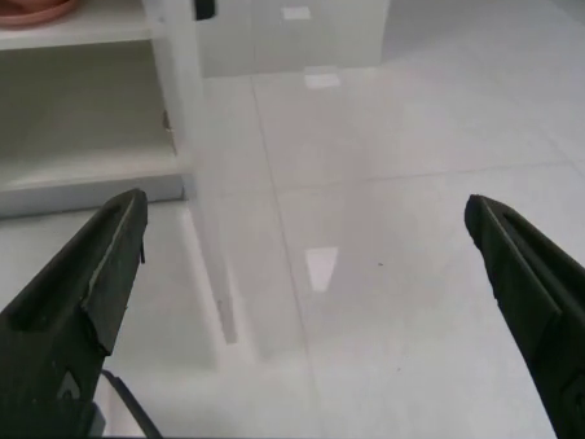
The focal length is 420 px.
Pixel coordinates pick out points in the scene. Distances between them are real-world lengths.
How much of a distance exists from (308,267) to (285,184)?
0.239 meters

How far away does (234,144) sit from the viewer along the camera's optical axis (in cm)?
110.2

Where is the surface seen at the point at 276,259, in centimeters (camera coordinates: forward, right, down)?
(87.6, -3.6, 8.4)

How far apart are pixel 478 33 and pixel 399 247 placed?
106.4cm

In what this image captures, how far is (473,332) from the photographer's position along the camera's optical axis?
0.790m

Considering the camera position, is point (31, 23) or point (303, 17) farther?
point (303, 17)

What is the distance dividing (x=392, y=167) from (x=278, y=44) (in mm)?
546

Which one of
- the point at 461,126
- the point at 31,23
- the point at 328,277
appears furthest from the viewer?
the point at 461,126

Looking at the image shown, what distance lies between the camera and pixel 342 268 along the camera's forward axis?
86.8 centimetres

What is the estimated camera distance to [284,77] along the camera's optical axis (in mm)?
1306

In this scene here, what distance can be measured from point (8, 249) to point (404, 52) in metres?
1.294

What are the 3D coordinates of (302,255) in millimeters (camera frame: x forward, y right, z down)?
(884, 18, 76)

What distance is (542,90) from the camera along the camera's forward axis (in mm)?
1314

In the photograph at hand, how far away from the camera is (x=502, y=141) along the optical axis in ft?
3.779

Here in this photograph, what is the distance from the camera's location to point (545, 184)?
1.062 m

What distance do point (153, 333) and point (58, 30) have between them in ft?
1.755

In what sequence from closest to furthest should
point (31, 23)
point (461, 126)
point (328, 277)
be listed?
point (31, 23) → point (328, 277) → point (461, 126)

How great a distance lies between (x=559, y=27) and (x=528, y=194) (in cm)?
93.4

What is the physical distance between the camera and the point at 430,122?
1.186 metres

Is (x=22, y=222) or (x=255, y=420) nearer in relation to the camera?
(x=255, y=420)

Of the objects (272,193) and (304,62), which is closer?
(272,193)

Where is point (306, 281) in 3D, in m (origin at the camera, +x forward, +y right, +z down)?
(0.844, 0.025, 0.124)

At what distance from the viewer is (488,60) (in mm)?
1414
